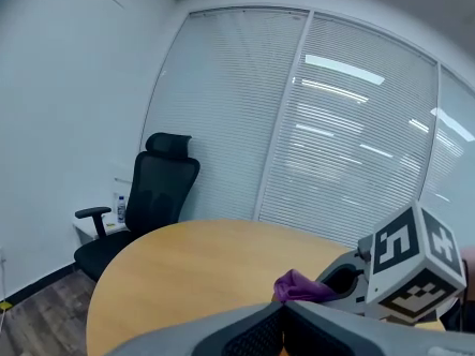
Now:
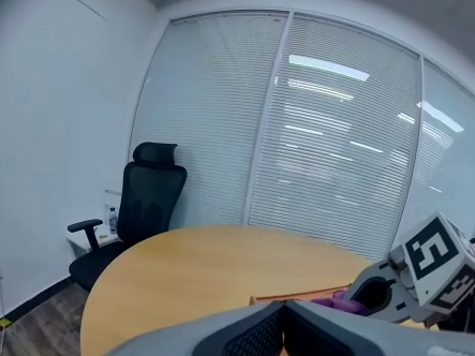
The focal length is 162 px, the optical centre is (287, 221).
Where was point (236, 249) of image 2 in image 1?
[248, 243]
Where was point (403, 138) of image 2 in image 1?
[415, 144]
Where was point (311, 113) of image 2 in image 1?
[323, 114]
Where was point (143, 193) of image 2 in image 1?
[153, 183]
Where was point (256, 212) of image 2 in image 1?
[266, 209]
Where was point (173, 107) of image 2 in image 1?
[187, 100]
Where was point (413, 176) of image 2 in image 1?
[425, 182]
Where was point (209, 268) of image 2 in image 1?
[222, 261]
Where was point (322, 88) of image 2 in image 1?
[336, 89]
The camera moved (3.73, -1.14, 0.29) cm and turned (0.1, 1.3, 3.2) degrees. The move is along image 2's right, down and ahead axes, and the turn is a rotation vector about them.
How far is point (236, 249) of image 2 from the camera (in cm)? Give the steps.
Same point in image 1: (248, 243)
Lens distortion: small
With the camera's turn undone = (248, 243) rotated by (-0.1, -1.3, -3.2) degrees = (245, 246)
Disparity in x = 245 - 236 = 9 px, too small to triangulate
Depth by eye: about 61.4 cm
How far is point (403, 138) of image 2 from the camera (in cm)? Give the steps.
Same point in image 1: (415, 144)
Lens distortion: too large to triangulate
Depth by eye: about 97.5 cm
